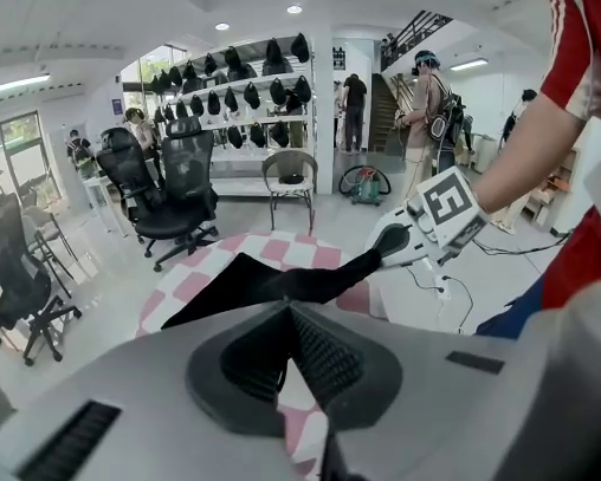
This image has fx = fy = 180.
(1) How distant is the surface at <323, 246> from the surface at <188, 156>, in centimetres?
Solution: 133.6 centimetres
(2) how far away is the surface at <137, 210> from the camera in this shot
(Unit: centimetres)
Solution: 111.9 centimetres
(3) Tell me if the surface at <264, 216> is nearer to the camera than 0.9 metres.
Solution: No
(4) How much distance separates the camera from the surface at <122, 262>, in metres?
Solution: 1.278 metres
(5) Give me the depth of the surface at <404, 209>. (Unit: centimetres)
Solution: 26.0 centimetres
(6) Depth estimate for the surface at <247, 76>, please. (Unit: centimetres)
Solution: 134.8 centimetres
